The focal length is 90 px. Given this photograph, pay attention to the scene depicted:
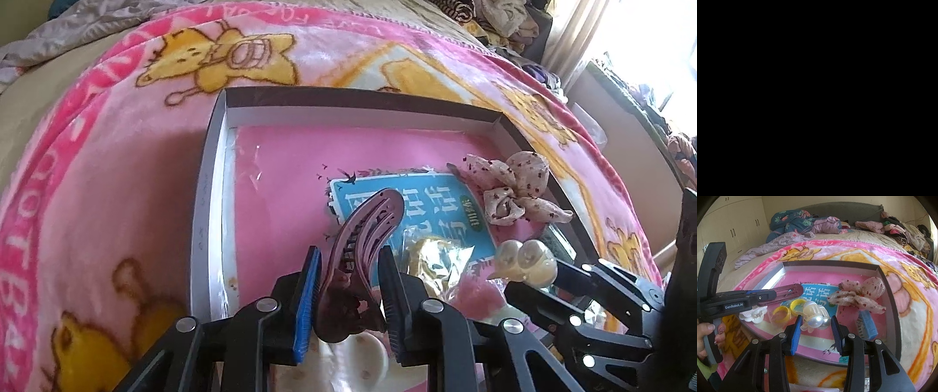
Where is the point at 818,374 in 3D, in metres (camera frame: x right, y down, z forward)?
(0.002, 0.109, 0.092)

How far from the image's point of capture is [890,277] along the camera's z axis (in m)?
0.211

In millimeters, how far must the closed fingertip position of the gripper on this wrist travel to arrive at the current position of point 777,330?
80

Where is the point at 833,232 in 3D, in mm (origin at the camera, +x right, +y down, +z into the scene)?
(192, -698, 857)

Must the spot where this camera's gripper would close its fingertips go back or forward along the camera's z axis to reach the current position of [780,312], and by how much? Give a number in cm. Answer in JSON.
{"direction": "forward", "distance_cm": 3.5}

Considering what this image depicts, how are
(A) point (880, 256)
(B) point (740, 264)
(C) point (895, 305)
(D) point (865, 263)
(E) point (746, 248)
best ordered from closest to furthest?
(C) point (895, 305) < (D) point (865, 263) < (A) point (880, 256) < (B) point (740, 264) < (E) point (746, 248)

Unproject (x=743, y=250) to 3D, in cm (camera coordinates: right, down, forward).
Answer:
(-173.3, -105.1, 148.7)

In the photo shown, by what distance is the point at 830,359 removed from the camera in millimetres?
106

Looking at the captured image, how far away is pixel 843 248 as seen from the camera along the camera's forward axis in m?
0.394

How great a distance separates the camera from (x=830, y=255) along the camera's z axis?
343 mm

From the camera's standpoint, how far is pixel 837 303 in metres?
0.152

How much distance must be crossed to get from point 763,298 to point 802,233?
3.593 feet

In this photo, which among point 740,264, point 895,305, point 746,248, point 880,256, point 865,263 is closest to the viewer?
point 895,305

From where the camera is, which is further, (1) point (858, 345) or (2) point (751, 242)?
(2) point (751, 242)

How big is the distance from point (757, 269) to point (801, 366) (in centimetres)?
45.7

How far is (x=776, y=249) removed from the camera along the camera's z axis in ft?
2.261

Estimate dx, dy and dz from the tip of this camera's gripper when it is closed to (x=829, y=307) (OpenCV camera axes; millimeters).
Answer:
(23, -13, 41)

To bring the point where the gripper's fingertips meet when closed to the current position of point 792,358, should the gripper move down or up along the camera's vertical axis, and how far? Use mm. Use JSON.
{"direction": "down", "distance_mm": 60}

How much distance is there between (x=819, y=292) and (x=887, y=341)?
163 mm

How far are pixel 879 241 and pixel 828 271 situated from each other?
71.3 cm

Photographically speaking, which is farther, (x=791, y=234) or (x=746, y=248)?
(x=746, y=248)

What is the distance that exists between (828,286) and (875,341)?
0.523 feet

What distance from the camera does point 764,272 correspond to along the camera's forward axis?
0.345m

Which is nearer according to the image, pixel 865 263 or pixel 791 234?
pixel 865 263

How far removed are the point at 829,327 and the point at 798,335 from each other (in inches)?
2.63

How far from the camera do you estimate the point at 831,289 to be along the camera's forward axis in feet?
0.662

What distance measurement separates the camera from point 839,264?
0.769ft
